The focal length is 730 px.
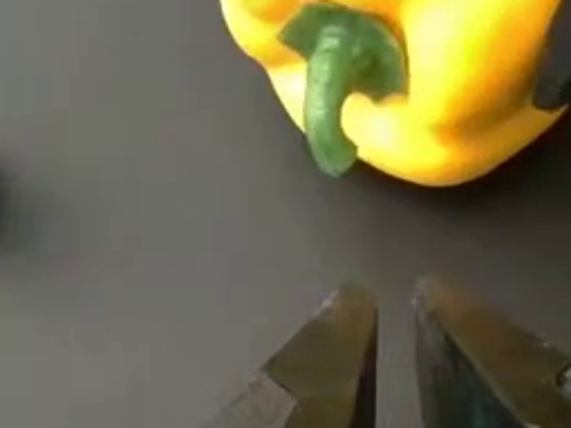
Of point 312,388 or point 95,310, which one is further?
point 95,310

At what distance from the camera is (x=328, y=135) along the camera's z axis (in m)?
0.134

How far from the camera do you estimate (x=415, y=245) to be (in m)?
0.163

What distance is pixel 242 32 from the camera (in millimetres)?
146

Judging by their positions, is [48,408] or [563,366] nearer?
[563,366]

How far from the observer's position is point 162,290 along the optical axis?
6.72 inches

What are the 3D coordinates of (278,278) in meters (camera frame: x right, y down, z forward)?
(-0.001, 0.015, 0.166)

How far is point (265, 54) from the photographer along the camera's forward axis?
0.148 meters

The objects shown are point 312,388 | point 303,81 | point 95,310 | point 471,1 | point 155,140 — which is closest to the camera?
point 312,388

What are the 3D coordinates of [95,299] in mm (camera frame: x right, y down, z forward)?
(-44, 20, 173)

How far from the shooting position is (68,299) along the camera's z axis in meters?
0.174

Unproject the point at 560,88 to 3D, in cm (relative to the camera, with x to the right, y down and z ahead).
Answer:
(4.7, -2.1, 12.1)

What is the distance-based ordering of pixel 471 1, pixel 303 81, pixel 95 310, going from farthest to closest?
1. pixel 95 310
2. pixel 303 81
3. pixel 471 1

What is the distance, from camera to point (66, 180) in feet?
0.628

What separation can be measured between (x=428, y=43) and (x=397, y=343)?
0.064 meters

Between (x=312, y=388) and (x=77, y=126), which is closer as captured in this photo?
(x=312, y=388)

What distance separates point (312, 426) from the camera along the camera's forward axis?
6.4 centimetres

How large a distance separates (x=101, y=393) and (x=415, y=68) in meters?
0.097

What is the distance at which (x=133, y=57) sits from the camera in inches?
8.16

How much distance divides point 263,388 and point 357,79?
0.075m

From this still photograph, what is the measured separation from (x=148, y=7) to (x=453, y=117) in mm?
121

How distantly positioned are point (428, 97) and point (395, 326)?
53 mm

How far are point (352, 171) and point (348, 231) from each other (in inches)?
0.64
